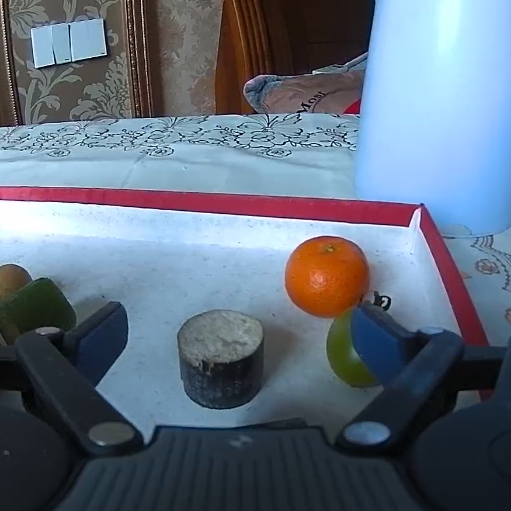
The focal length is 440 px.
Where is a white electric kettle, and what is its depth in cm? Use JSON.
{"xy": [455, 124], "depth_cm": 26.8}
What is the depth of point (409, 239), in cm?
25.4
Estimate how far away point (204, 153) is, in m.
0.438
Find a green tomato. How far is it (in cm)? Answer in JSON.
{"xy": [347, 367], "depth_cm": 16.4}
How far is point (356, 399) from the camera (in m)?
0.165
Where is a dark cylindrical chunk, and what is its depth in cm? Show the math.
Pixel: (221, 348)
Opposite edges: (179, 359), (263, 359)
Apparent span = 263 − 179 = 84 px
Physical span ≈ 3.1 cm
Depth = focal length × physical span / apparent span = 440 × 3.1 / 84 = 16.2 cm
